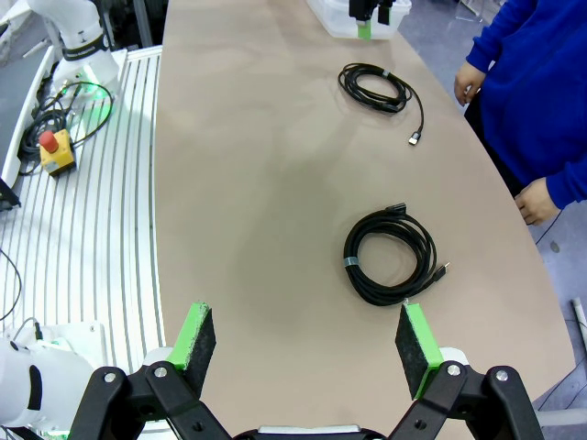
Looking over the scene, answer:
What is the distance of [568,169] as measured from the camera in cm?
49.5

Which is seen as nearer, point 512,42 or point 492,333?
point 492,333

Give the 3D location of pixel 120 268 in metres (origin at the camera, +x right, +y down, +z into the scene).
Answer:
(-0.319, 0.072, 0.543)

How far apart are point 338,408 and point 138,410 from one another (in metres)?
0.317

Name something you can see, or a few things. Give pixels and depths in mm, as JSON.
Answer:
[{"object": "counter", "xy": [258, 183], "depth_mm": 475}]

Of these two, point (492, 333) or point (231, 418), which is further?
point (492, 333)

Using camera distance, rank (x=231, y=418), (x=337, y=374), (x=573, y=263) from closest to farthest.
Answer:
(x=231, y=418), (x=337, y=374), (x=573, y=263)

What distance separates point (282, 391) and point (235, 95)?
0.488 meters

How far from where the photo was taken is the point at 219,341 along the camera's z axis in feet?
1.211

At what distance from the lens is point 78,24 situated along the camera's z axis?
1.883 feet

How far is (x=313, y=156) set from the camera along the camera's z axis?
508 mm

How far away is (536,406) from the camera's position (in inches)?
44.45

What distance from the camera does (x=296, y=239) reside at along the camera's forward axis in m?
0.440

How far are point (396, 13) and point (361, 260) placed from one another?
1.896ft

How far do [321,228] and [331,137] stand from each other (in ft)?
0.571

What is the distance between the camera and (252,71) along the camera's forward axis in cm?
59.7

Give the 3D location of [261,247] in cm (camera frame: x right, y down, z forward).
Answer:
(-4.4, 2.4, 43.0)

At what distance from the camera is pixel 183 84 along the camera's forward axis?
0.568 metres
